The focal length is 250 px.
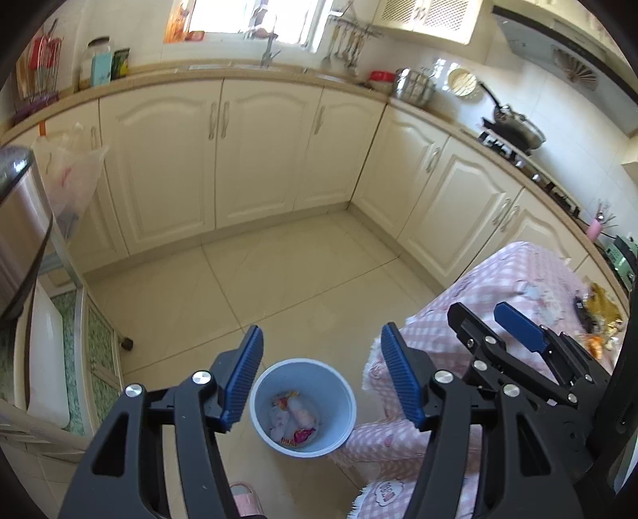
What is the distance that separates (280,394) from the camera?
66.9 cm

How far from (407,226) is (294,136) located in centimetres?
73.9

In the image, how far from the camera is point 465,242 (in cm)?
100.9

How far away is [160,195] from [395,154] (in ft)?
3.678

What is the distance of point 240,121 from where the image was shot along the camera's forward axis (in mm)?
750

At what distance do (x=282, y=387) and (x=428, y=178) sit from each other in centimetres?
108.3

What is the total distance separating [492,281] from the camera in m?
0.273

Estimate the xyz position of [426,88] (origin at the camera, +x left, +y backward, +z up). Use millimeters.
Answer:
(-669, -1148, 1133)

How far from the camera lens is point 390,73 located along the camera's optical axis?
1.259 meters

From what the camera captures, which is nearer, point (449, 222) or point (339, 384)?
point (339, 384)

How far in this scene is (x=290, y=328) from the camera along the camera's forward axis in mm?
913

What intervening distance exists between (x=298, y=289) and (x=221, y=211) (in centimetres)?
48.5

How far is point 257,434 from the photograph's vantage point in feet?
2.014

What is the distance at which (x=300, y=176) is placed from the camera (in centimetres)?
113.6

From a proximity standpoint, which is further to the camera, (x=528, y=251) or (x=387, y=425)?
(x=387, y=425)

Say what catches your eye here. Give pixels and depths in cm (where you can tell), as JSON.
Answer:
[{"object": "pink checked cloth", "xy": [499, 280], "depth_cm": 26.7}, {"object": "steel appliance", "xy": [20, 224]}, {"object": "light-blue trash bin", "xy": [303, 375], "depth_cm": 60.2}, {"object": "hanging plastic bag", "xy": [72, 180]}, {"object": "pale orange-and-white bag", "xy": [301, 415], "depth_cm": 64.9}]

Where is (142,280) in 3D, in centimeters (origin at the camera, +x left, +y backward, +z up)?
(76.5, -84.7, -5.9)

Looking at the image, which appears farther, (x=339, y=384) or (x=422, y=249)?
(x=422, y=249)
